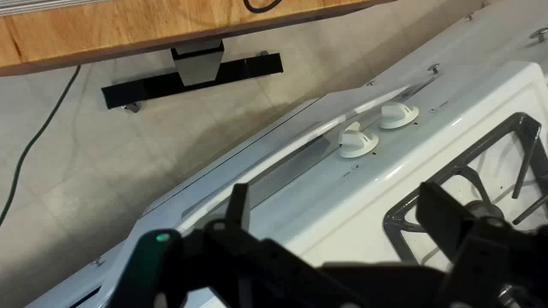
Operator: Range to the spot at pixel [458, 243]? Reply in plain English.
Robot: Its depth is about 12.7 cm.
Operator: Report the depth value at the spot at pixel [29, 14]. Reply in plain English.
Robot: Somewhere near 29.5 cm.
Operator: Given 7.8 cm, is the spot at pixel [249, 241] nearer the camera than that? Write 1 for yes and 0 for no.
Robot: 0
Operator: What depth does the camera see the spot at pixel [119, 163] at? Reply in plain English.
Robot: Maybe 111.3 cm.
Operator: Range to the spot at pixel [413, 268]? Reply in plain English.
Robot: Estimated at 9.4 cm.
Operator: depth from camera for the spot at pixel [67, 226]
Reply in plain English.
Robot: About 111.2 cm.
Operator: What's the distance between the spot at pixel [67, 226] and the spot at pixel [119, 163]? Reply in plain English.
Robot: roughly 28.9 cm
Operator: For the log: distance between the spot at pixel [29, 14] and the spot at pixel [458, 243]? Reply in plain English.
Robot: 38.7 cm
